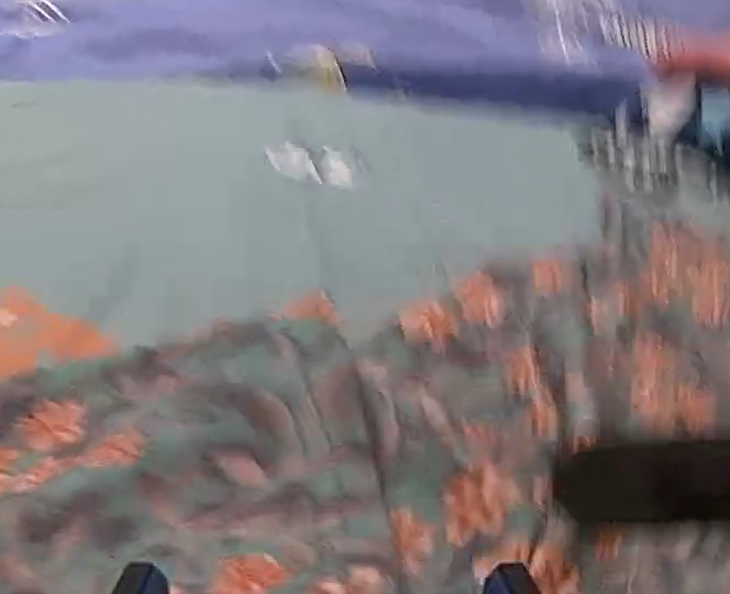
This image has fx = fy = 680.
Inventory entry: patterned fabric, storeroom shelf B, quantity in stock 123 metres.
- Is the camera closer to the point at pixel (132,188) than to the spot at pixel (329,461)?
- no
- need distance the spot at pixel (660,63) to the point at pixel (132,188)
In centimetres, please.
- roughly 49.9 cm
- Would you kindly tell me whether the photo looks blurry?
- Yes, the photo looks blurry.
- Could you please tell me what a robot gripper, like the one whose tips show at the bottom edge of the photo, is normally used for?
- A robot gripper is normally used for grasping and holding objects.
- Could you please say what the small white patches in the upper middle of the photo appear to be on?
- The small white patches appear to be on the plain grey-green surface.
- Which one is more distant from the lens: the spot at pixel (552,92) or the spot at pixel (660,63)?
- The spot at pixel (552,92), it's more distant.
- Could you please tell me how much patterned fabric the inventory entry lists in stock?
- The inventory entry lists 123 metres of patterned fabric in stock.
